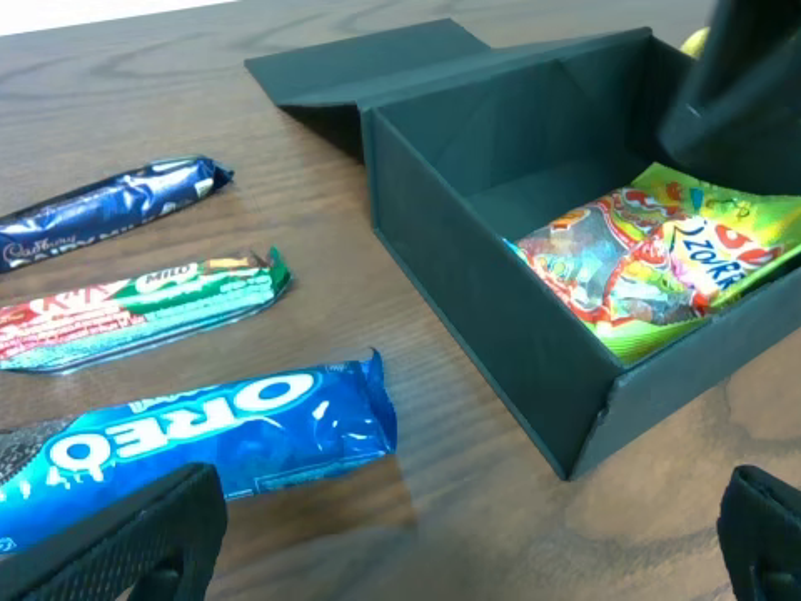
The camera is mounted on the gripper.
Reading the camera's view from left to right, is the gripper reached before the dark-blue glossy plastic snack packet located at (102, 209)?
No
Using top-left origin pixel coordinates, which of the dark-blue glossy plastic snack packet located at (102, 209) or the green packet located at (84, 326) has the minimum vertical coordinate?
The dark-blue glossy plastic snack packet
Would choosing the Oreo packet located at (287, 426) be an error if the request was for whichever of the Oreo packet located at (287, 426) and the green packet located at (84, 326) is further left in the image?
Yes
Putting the Oreo packet located at (287, 426) and the green packet located at (84, 326) in a lunchbox without changing their sideways order in the image, on which side does the Oreo packet located at (287, 426) end up: right or left?
Right
Moving your eyes upward from the bottom of the picture, which do you hit first: the green packet located at (84, 326) or the dark-blue glossy plastic snack packet located at (102, 209)?
The green packet
If the true camera distance of the Oreo packet located at (287, 426) were mistakenly recorded as the distance of the dark-blue glossy plastic snack packet located at (102, 209), would the recorded value for the dark-blue glossy plastic snack packet located at (102, 209) be too high or too low?
Too low
